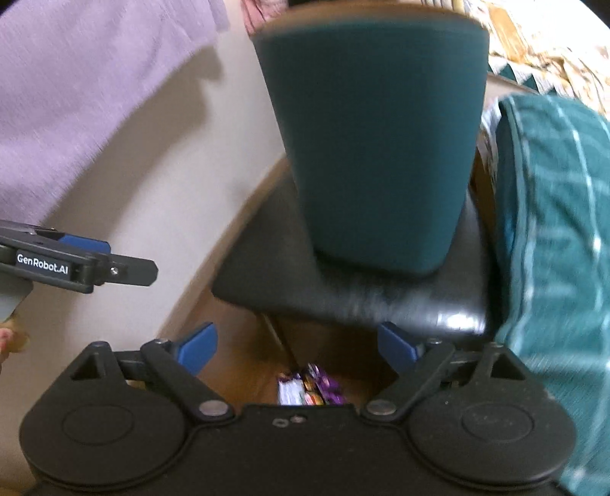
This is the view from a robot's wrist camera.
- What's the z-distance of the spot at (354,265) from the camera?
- 15.3 inches
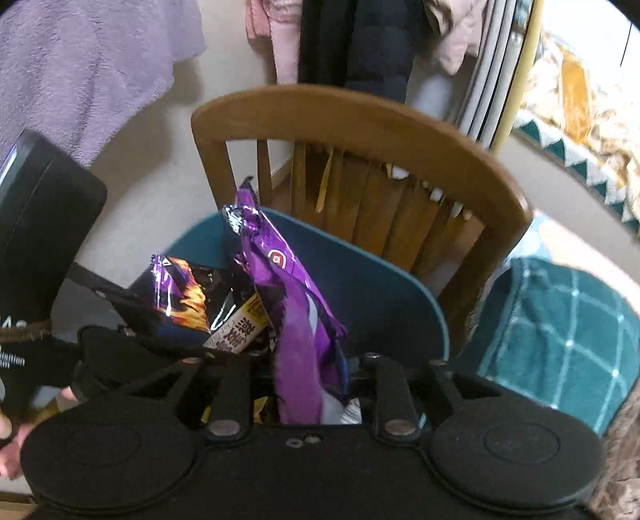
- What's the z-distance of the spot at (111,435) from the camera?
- 1.8 inches
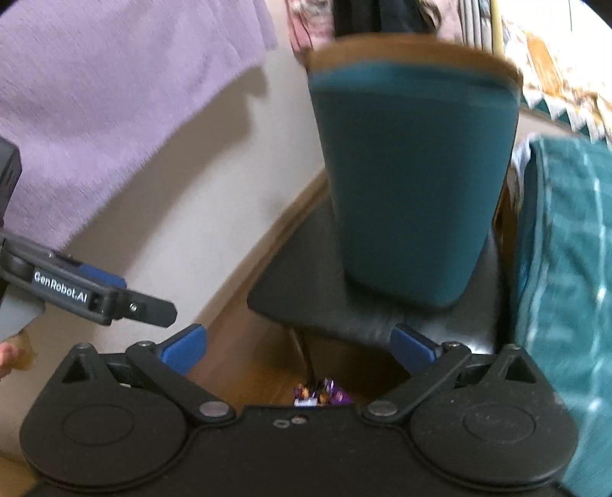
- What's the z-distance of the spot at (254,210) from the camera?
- 42.7 inches
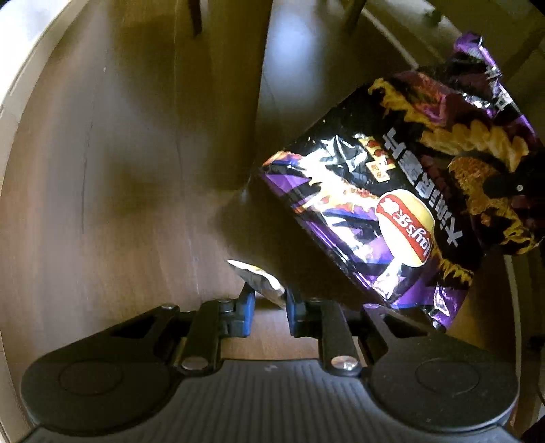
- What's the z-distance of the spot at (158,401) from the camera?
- 1.7 inches
